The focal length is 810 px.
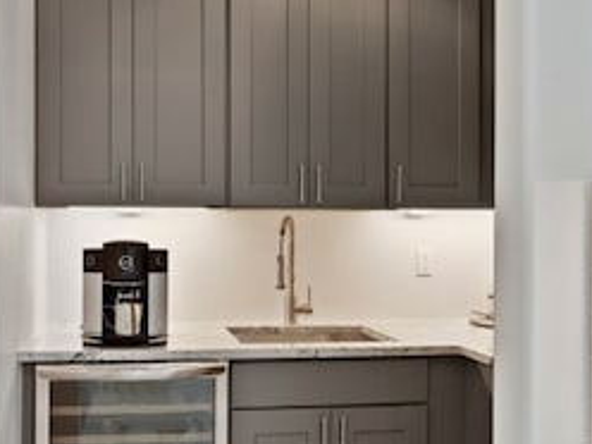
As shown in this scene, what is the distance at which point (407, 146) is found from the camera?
3.28m

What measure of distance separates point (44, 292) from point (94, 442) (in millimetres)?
765

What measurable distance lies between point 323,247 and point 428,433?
3.05 feet

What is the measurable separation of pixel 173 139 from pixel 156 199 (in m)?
0.24

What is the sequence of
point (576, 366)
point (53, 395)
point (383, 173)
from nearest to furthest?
1. point (576, 366)
2. point (53, 395)
3. point (383, 173)

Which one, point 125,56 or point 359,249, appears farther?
point 359,249

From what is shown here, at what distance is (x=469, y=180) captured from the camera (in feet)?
11.0

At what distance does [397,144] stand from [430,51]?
399mm

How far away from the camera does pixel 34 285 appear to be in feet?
9.82

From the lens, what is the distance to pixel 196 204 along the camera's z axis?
3.07m

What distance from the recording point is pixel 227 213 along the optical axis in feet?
11.3

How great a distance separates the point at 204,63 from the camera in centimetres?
308

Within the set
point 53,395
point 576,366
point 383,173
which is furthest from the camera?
point 383,173

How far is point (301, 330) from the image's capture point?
3.41m

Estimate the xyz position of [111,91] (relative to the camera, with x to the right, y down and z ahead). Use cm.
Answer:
(-70, -49, 300)

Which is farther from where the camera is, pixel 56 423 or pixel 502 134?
pixel 56 423

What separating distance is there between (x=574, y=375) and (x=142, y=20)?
7.08 feet

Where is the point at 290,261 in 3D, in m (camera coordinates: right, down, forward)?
(-0.03, 0.17, 3.48)

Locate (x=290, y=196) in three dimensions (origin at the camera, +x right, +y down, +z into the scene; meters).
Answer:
(-0.03, -0.10, 3.16)

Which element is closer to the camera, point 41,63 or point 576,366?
point 576,366

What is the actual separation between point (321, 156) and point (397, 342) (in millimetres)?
774

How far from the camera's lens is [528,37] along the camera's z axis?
144 centimetres

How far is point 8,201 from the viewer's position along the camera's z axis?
7.74 feet
